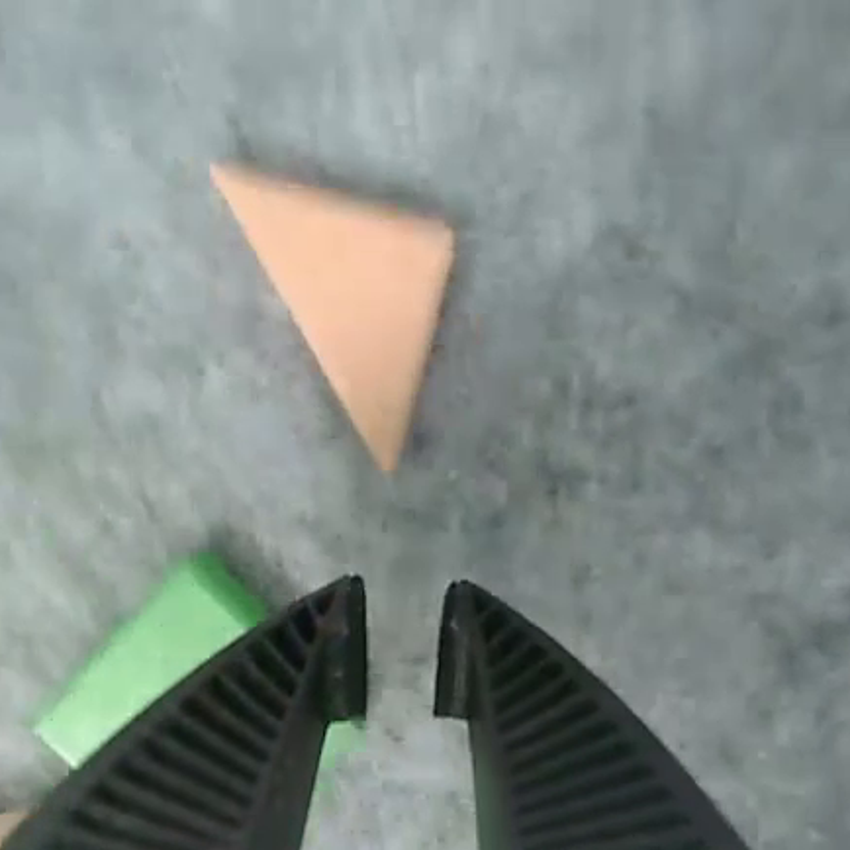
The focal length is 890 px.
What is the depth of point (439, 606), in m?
0.14
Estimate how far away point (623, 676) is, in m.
0.14
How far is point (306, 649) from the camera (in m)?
0.11
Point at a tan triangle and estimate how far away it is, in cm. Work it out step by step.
Location: (351, 284)
Edge pixels: (294, 322), (454, 230)
Size in pixels = sqrt((454 - 294)^2 + (322 - 230)^2) = 185 px
Physical size ≈ 2.6 cm
Depth = focal length * physical size / size in pixels = 890 * 2.6 / 185 = 12.5 cm
